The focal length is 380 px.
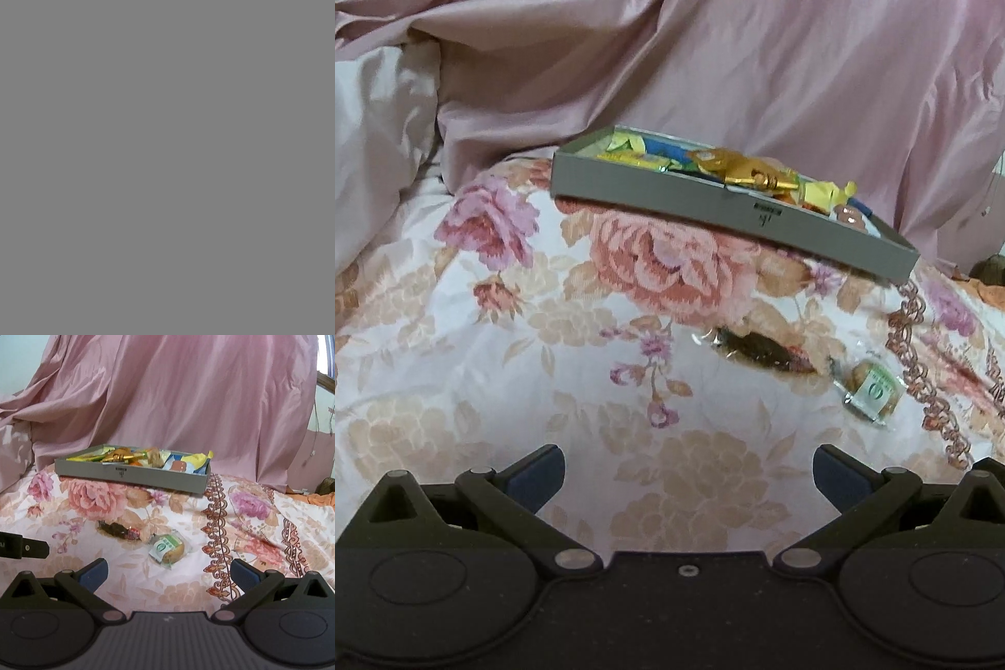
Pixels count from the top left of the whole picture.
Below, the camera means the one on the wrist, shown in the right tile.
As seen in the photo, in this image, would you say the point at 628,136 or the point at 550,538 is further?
the point at 628,136

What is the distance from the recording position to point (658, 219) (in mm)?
318

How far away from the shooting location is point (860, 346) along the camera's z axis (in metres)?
0.345

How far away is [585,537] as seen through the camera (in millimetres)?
165

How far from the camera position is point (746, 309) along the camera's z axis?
0.332 metres

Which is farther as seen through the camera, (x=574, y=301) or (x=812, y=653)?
(x=574, y=301)

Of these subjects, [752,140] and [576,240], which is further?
[752,140]

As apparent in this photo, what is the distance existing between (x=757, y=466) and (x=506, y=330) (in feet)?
0.629

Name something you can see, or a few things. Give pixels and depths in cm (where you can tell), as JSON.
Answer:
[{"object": "clear wrapper", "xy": [762, 351]}, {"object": "shallow grey box", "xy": [685, 199], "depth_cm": 29.9}, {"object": "green-and-white label", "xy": [876, 392], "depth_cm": 27.1}]

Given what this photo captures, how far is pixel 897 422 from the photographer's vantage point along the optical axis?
0.919 ft

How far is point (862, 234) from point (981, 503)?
28.6 cm

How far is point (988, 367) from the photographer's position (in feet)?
1.182

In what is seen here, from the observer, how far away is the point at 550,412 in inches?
8.49

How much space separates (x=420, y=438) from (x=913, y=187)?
32.57 inches

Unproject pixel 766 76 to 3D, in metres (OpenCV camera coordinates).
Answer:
(0.140, -0.394, 0.475)

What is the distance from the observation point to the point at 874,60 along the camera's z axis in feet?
1.408

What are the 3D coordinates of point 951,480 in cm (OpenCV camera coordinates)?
(22.5, 11.5, 23.2)

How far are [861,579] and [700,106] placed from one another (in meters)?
0.600
